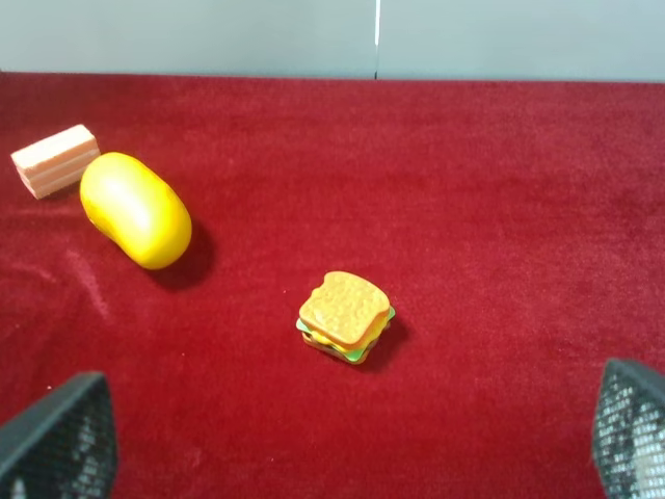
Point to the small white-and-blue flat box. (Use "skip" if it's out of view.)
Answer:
skip
Estimate the distance between the camera and the toy sandwich. (Use "skip" if it's out of view.)
Answer:
42.6 centimeters
Give the pixel coordinates of a mango. (Use "skip" if it's out of view.)
Answer:
(136, 208)
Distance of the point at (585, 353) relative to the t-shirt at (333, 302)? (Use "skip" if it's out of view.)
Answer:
skip
Report the depth value at the red table at (500, 208). (Use "skip" if it's out of view.)
Answer:
53.1 centimeters
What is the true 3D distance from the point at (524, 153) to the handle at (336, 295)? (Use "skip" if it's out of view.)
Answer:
skip
The point at (128, 468) and the point at (433, 143): which one is nearer to the camera?
Answer:
the point at (128, 468)
